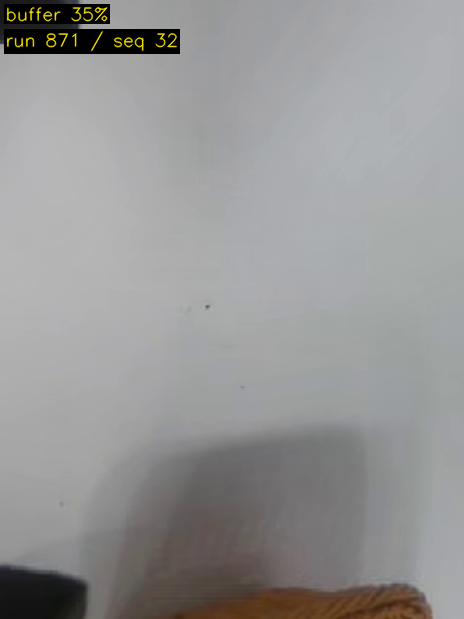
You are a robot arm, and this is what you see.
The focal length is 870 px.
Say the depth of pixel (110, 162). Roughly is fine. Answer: It's roughly 42 cm from the lens.
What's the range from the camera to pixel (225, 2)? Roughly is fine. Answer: 45 cm, roughly.
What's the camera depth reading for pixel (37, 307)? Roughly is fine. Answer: It's roughly 40 cm from the lens.
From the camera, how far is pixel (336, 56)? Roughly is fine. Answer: Depth: 50 cm.
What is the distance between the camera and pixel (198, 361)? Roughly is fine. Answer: 46 cm or so.
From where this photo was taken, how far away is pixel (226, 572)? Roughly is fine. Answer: 49 cm or so.
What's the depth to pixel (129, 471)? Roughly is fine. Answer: It's roughly 44 cm from the lens.
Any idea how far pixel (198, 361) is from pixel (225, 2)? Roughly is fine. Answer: Roughly 19 cm.
